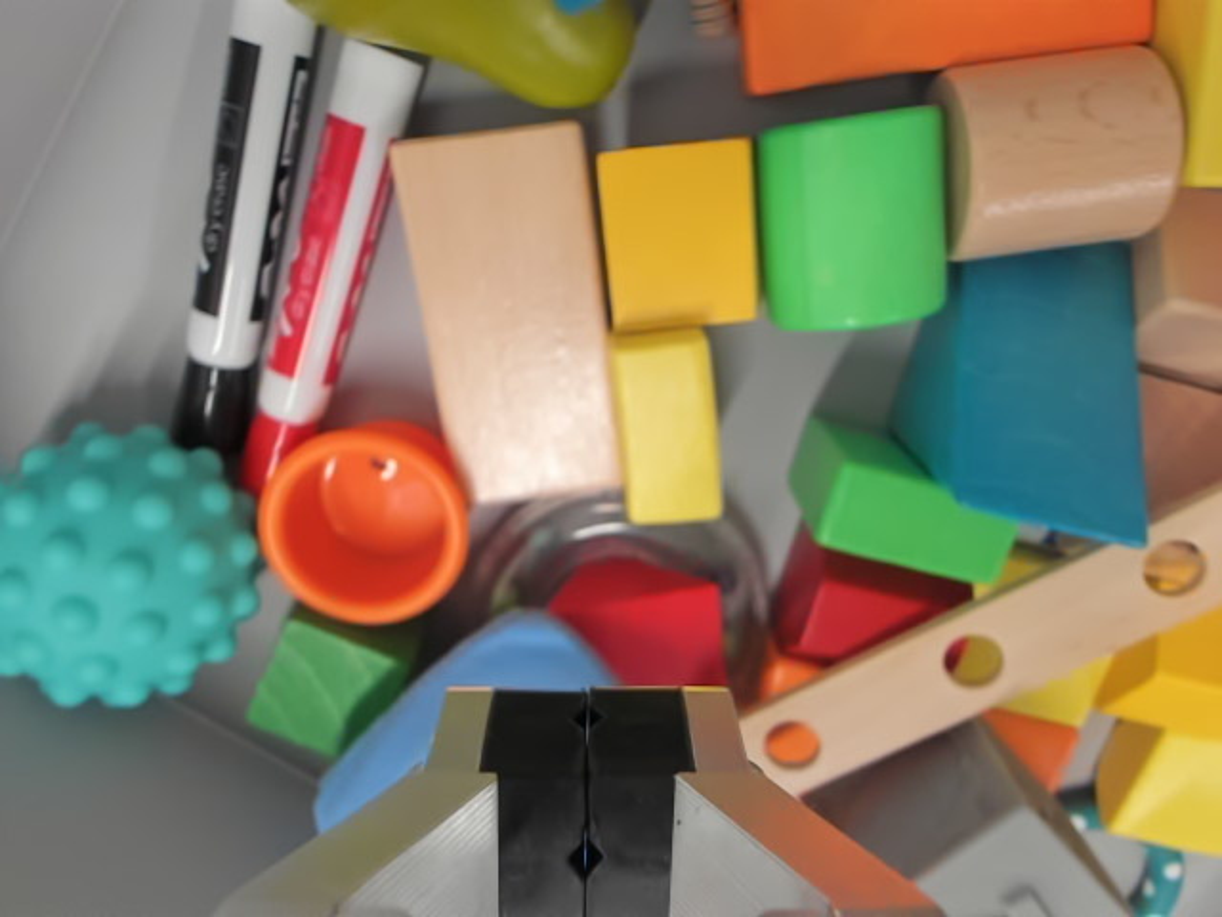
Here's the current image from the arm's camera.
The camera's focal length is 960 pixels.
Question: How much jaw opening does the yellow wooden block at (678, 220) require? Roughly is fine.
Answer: I'd say 3cm.

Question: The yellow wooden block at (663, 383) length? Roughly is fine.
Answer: Estimated 4cm.

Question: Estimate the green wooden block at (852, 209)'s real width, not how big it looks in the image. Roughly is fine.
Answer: Best guess: 4cm.

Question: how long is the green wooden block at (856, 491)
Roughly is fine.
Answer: It's 6cm long.

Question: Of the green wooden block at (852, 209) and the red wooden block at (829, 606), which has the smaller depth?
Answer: I'd say the green wooden block.

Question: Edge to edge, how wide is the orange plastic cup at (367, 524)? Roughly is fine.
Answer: About 5cm, judging by the image.

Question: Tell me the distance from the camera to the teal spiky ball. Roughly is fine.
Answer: The teal spiky ball sits about 21cm away.

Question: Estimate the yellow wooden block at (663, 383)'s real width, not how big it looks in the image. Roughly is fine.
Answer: Around 2cm, I'd say.

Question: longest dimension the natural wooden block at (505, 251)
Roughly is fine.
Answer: I'd say 9cm.

